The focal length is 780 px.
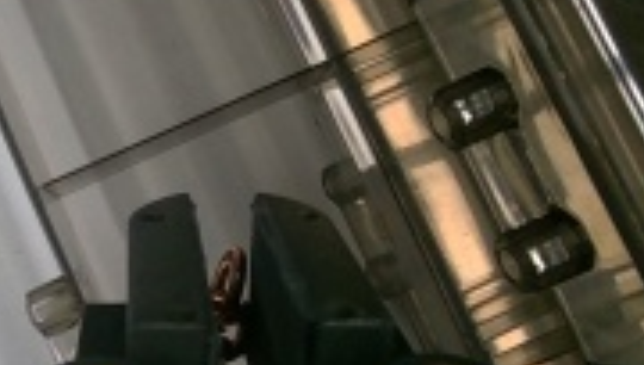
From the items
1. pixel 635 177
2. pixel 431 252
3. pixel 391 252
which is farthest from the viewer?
pixel 391 252

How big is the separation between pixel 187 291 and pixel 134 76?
138 mm

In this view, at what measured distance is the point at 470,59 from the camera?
0.450ft

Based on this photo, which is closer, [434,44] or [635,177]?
[635,177]

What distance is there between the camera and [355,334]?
76 millimetres

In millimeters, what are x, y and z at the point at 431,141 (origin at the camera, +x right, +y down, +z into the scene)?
(21, -8, 163)

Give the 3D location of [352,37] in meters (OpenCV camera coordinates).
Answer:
(0.006, -0.031, 0.172)

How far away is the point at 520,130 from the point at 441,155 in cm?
2.9

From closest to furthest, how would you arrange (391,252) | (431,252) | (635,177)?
(635,177) → (431,252) → (391,252)

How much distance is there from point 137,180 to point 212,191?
0.020 metres

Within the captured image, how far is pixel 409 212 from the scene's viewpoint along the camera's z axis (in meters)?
0.168

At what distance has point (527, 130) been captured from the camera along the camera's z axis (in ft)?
0.423

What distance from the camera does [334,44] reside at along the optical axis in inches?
6.94

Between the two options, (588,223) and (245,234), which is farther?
(245,234)

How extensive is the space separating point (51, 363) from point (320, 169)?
8.8 cm

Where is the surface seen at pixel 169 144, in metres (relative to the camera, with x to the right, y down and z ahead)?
(-0.041, -0.010, 0.206)

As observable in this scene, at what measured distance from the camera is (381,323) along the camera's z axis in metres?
0.077

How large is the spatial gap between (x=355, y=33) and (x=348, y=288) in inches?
3.89

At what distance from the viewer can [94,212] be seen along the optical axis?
199 millimetres

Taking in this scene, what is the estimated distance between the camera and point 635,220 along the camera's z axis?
11.8 centimetres

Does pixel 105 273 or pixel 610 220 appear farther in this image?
pixel 105 273

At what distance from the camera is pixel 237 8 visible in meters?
0.216

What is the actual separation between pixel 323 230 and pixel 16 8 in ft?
0.479
